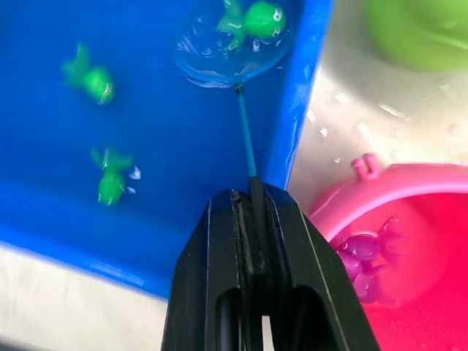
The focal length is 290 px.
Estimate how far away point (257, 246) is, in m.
0.067
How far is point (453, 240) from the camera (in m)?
0.161
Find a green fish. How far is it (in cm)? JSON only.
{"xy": [262, 20], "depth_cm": 14.7}
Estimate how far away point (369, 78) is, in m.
0.175
